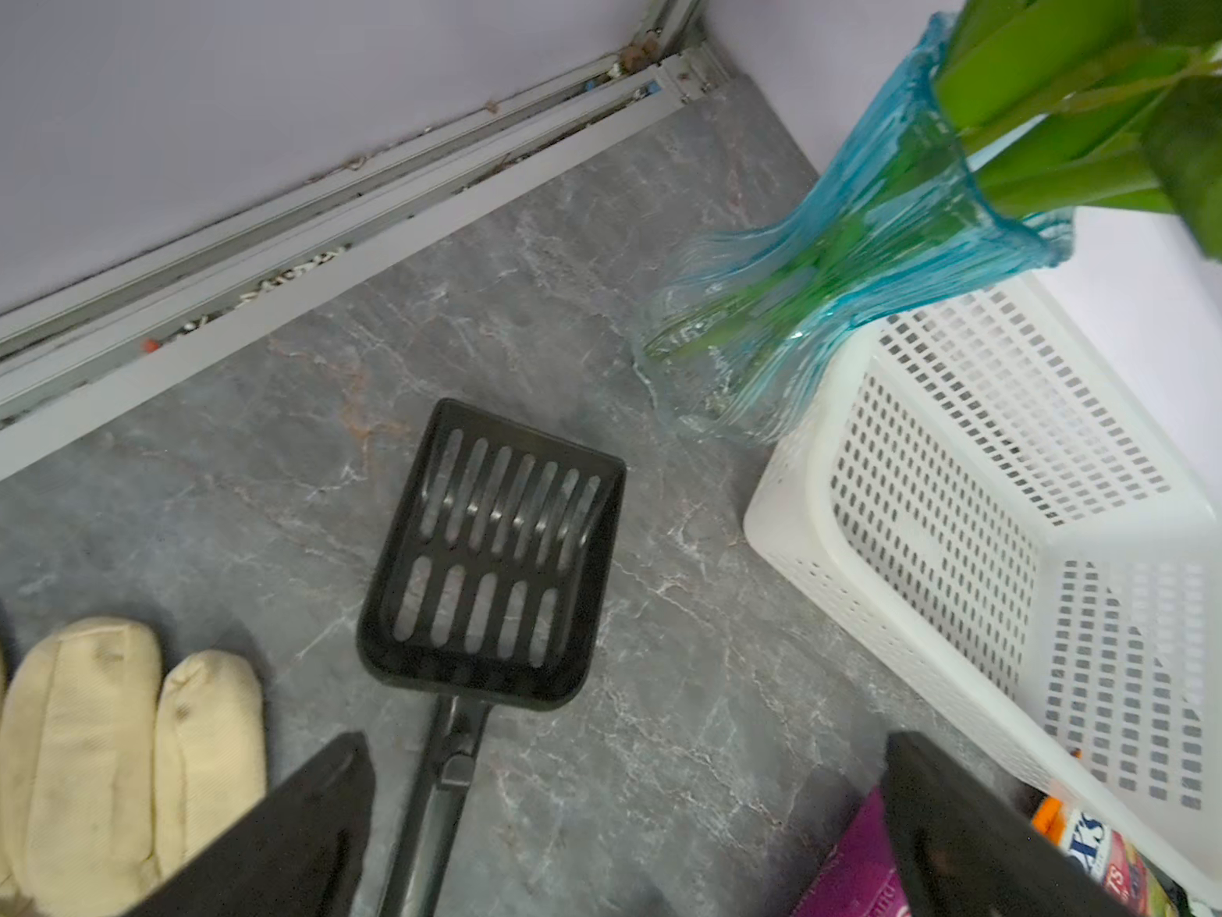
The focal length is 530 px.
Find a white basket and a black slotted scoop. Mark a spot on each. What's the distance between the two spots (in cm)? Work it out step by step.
White basket: pixel (981, 505), depth ≈ 44.5 cm
Black slotted scoop: pixel (491, 574), depth ≈ 25.8 cm
Offset in the image plane ≈ 36.8 cm
Depth offset = 44.5 − 25.8 = 18.7 cm
Total distance = √(offset in the image plane² + depth offset²) = √(36.8² + 18.7²) = 41.3 cm
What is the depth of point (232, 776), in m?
0.19
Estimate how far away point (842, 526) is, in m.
0.37
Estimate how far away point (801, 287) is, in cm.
23.0
